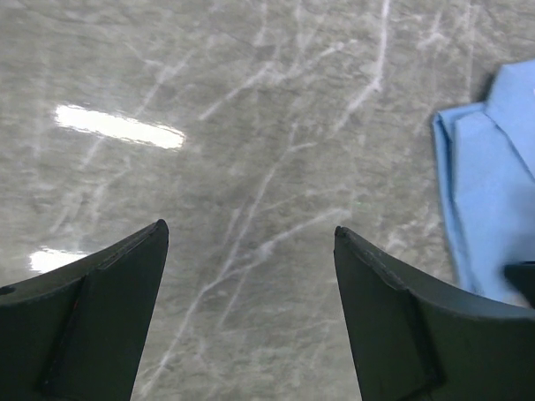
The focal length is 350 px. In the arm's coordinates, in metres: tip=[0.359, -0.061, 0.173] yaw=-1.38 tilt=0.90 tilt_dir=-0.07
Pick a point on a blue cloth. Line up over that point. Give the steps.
Blue cloth: pixel (491, 142)
Going straight down, the gripper lands at: (202, 206)
Error right in the image ~ 0.285 m
Error up in the image ~ 0.063 m
Image right, in the arm's axes = (cos(yaw), sin(yaw)) = (cos(-1.38), sin(-1.38)) = (0.190, -0.982)
Image up, in the arm's axes = (-sin(yaw), cos(yaw)) = (0.982, 0.190)
Move = error right * image right + error up * image up = 0.285 * (0.190, -0.982) + 0.063 * (0.982, 0.190) = (0.116, -0.268) m
Target = tip + move = (0.359, -0.061) + (0.116, -0.268) = (0.475, -0.329) m
Length of the move = sqrt(0.116**2 + (-0.268)**2) = 0.292 m
Lined up to begin with (within 0.02 m)? 0.292 >= 0.02, so no
